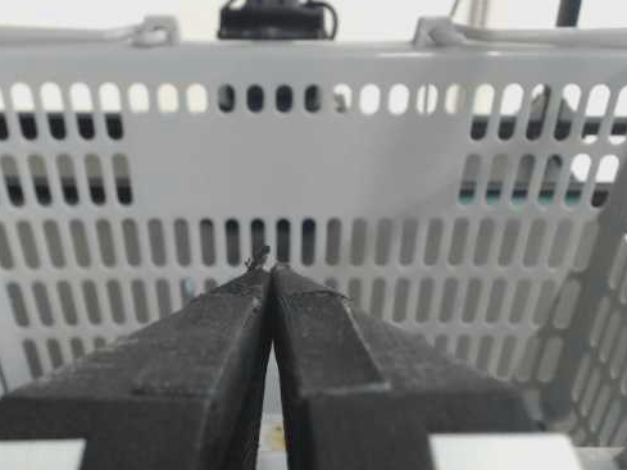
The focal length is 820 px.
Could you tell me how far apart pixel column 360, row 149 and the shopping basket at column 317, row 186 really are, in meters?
0.037 m
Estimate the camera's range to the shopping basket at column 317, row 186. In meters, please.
0.515 m
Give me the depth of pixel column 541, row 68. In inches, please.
17.9 in
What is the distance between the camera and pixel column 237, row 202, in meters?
0.520 m
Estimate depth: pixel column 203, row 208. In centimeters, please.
52.1 cm
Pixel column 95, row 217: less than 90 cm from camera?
yes
